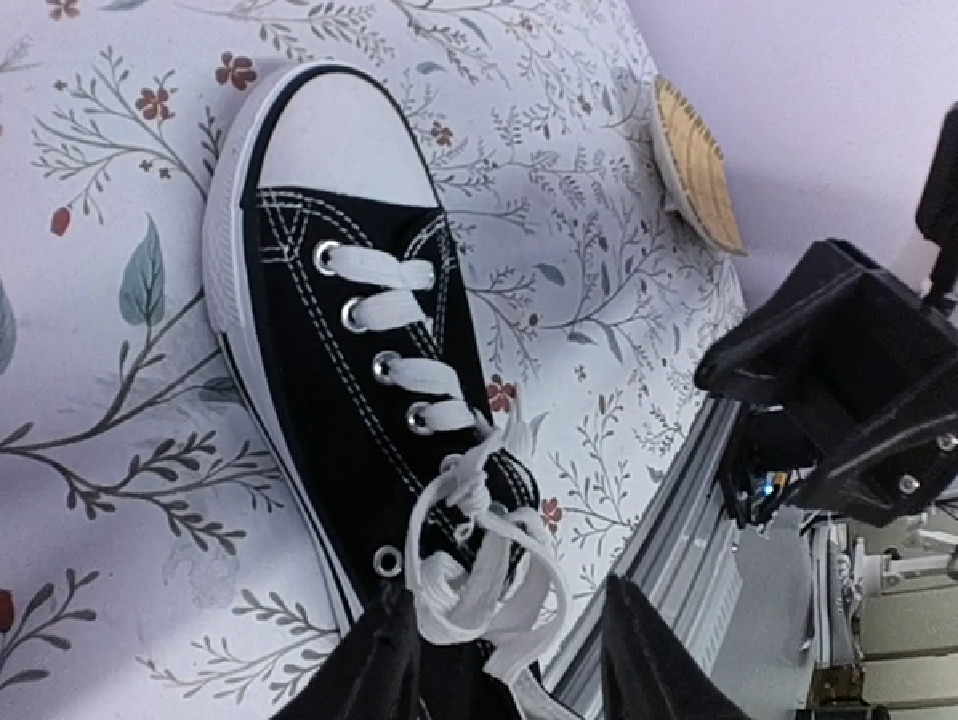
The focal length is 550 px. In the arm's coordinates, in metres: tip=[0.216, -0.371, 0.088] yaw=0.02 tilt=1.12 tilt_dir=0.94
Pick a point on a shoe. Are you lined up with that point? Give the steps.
Shoe: pixel (340, 310)
Spot straight below the gripper: (288, 566)
Gap right in the picture ≈ -0.010 m (measured parallel to the ground, though from here the point appears right of the landing spot)
Gap up in the picture ≈ 0.069 m
Picture right, in the arm's axes = (cos(yaw), sin(yaw)) = (cos(0.02), sin(0.02)) = (1.000, 0.020)
Picture up, in the arm's axes = (-sin(yaw), cos(yaw)) = (-0.020, 1.000)
Move = gap right × picture right + gap up × picture up = -0.010 × (1.000, 0.020) + 0.069 × (-0.020, 1.000) = (-0.011, 0.069) m
Target = tip + move = (0.216, -0.371) + (-0.011, 0.069) = (0.205, -0.302) m
Length of the move = √((-0.011)² + 0.069²) = 0.070 m
Lined up (within 0.02 m)? 0.070 ≥ 0.02, so no
